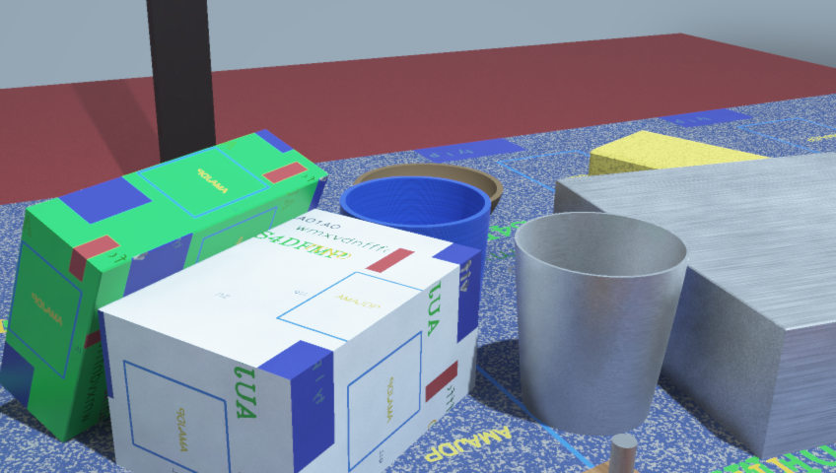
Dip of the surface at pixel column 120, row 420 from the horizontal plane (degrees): 90 degrees
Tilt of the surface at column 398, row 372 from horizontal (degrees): 90 degrees
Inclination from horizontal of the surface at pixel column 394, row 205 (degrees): 88 degrees
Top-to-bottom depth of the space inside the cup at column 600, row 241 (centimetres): 6 centimeters
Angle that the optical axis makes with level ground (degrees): 22 degrees
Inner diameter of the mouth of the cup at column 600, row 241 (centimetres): 6 centimeters
